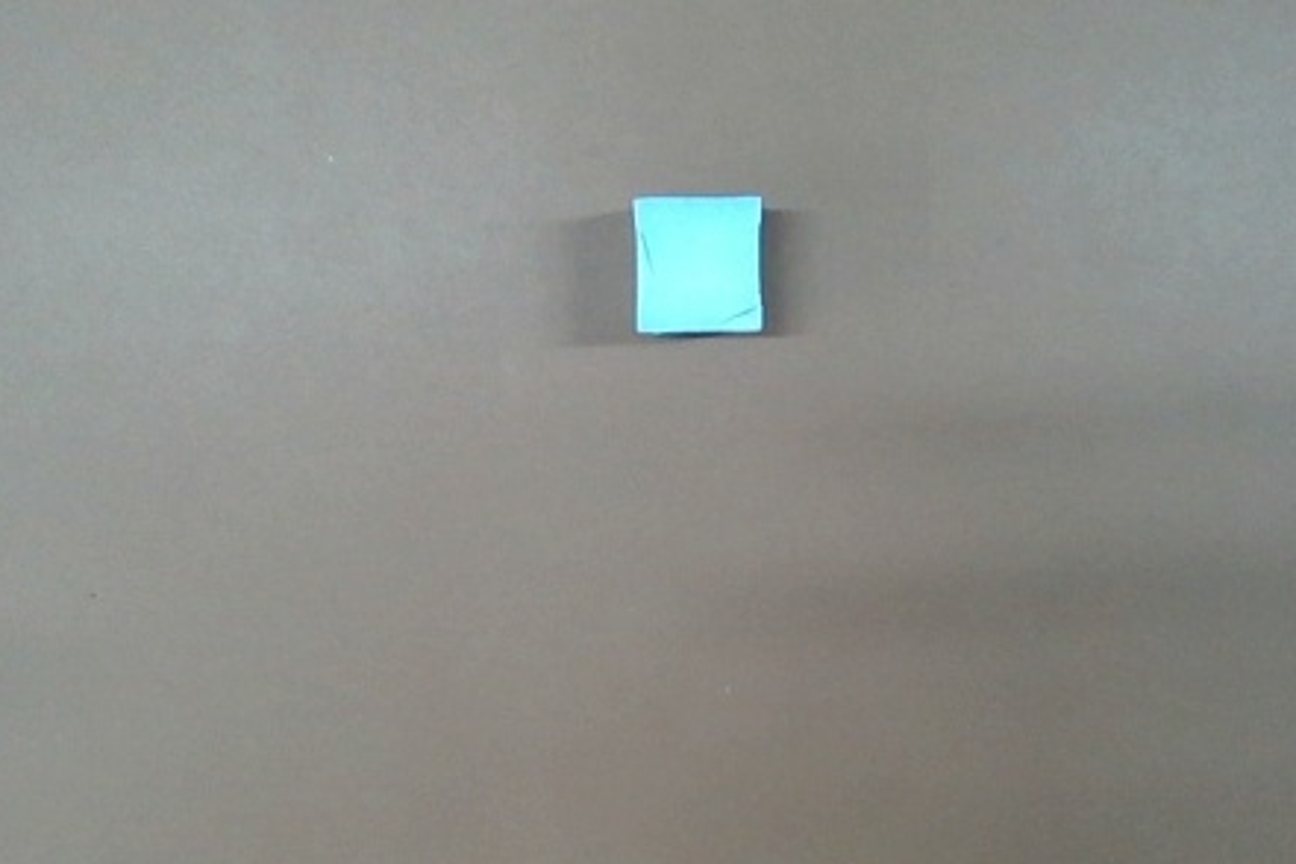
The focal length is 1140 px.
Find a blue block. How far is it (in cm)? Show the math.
Pixel: (700, 283)
Opposite edges: (697, 199), (701, 334)
Size in the image = √((701 − 697)² + (334 − 199)²) = 135 px
Actual size ≈ 6.1 cm
Depth = focal length × actual size / size in the image = 1140 × 6.1 / 135 = 51.5 cm
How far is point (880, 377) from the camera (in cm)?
59.1
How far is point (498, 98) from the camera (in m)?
0.566
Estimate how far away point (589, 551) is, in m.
0.615
